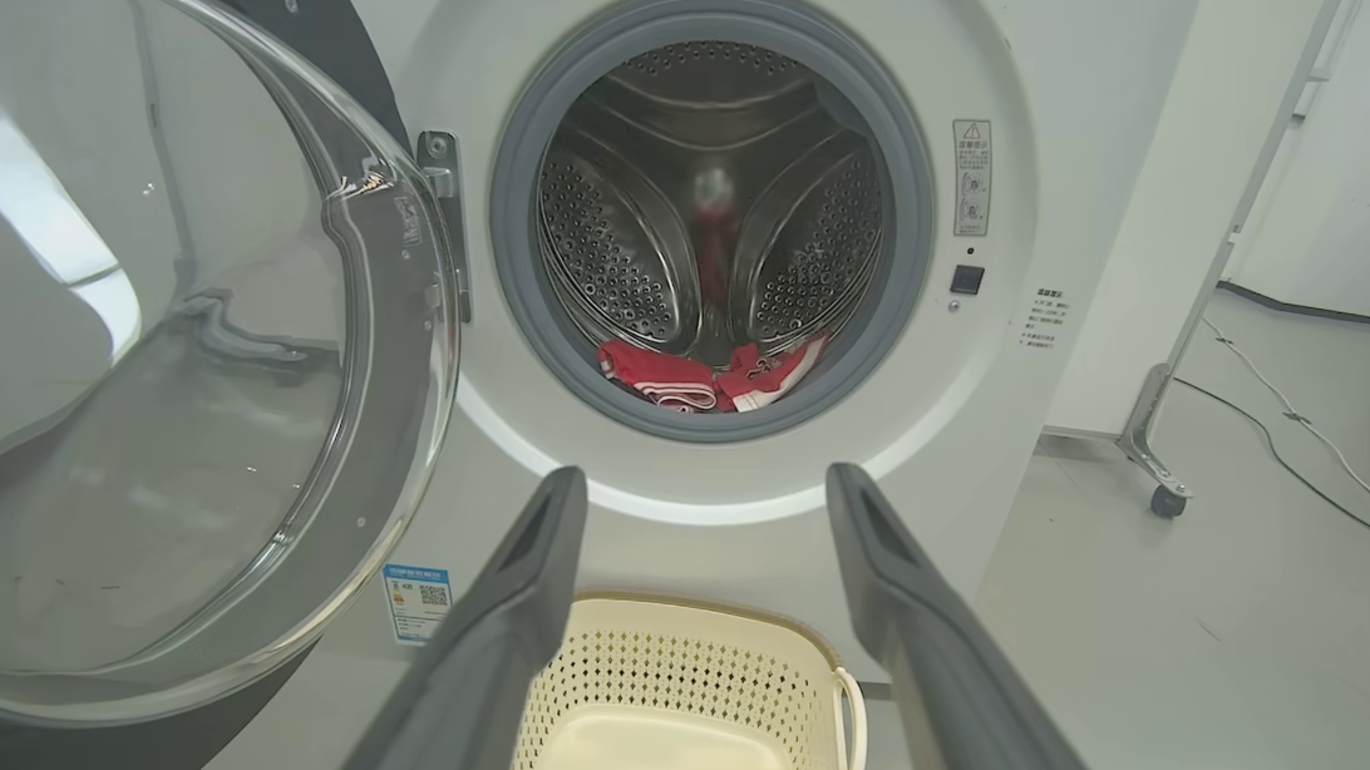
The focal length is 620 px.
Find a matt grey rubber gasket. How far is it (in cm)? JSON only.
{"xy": [719, 9], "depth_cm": 39.9}
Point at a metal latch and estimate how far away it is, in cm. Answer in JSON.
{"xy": [434, 144], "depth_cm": 44.2}
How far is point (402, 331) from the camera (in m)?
0.356
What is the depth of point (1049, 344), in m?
0.474
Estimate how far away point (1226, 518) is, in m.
1.124
